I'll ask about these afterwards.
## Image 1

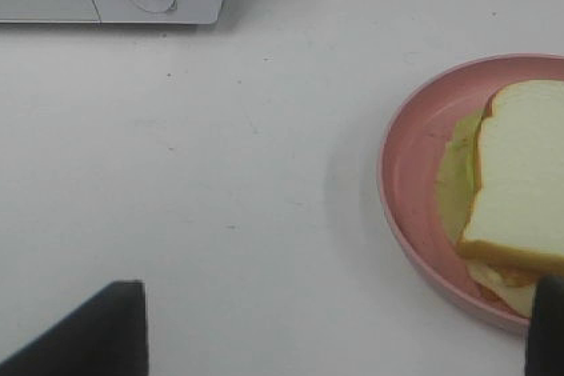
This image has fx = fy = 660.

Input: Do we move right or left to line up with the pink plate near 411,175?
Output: right
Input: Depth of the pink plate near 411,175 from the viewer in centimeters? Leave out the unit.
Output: 43.1
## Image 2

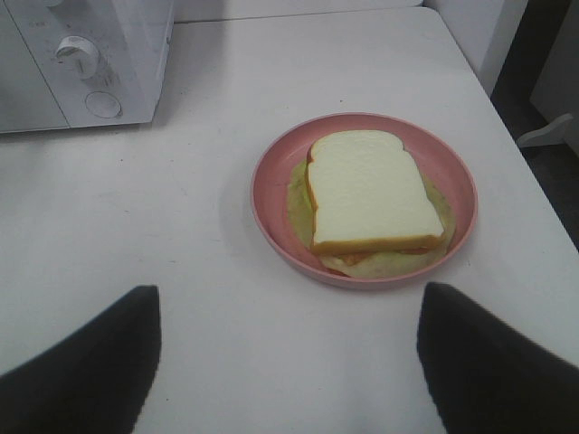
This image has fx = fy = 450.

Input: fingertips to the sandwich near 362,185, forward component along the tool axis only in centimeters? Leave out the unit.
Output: 27.3
